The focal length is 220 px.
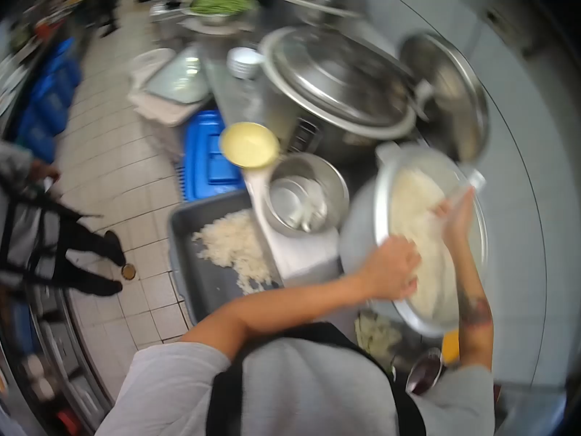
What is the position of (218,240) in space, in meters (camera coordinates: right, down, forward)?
(-0.252, 0.080, 0.760)

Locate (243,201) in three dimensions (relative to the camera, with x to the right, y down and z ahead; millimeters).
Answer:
(-164, -58, 765)

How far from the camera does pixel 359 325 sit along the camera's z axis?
584 millimetres

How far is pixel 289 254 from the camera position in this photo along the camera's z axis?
581mm

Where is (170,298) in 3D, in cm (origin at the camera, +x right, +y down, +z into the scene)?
(-73.6, 49.3, 117.8)

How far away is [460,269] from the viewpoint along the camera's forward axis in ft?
1.025

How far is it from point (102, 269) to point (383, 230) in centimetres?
159.3

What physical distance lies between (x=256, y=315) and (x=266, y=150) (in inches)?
17.53

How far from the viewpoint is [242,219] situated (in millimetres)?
773

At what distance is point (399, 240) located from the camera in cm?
34.7

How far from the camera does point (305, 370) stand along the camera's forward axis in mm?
202

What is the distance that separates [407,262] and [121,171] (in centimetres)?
192.0

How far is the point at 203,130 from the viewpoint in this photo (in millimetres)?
901

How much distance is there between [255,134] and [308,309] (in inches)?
18.44

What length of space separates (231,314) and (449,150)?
0.664 metres

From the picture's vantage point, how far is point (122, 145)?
140.8 centimetres

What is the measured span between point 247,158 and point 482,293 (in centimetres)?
62.5

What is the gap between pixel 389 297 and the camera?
1.069 feet
